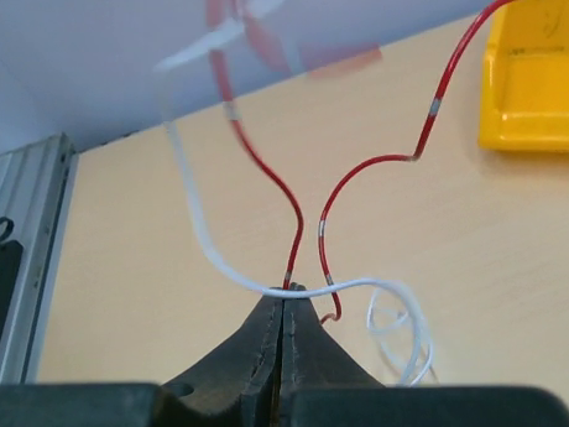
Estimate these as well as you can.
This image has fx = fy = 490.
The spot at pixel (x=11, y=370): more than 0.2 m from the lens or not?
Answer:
Yes.
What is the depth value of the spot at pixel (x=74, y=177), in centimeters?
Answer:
Approximately 56.0 cm.
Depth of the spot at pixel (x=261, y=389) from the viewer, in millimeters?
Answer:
Approximately 71 mm.
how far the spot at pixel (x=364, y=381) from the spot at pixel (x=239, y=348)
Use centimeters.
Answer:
Approximately 2.9 cm.
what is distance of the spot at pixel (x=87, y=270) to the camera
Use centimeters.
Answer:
Approximately 44.0 cm.
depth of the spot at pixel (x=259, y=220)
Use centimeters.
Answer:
Approximately 42.1 cm.
